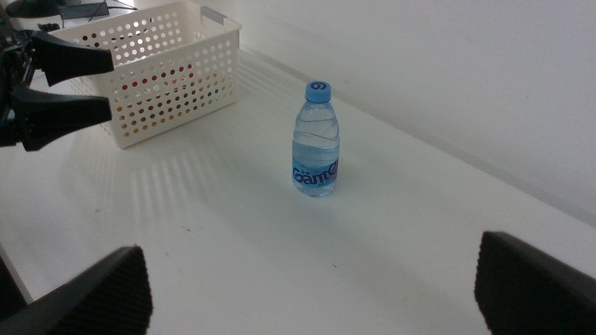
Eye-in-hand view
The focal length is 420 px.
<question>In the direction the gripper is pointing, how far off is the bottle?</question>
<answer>420 millimetres in the pointing direction.</answer>
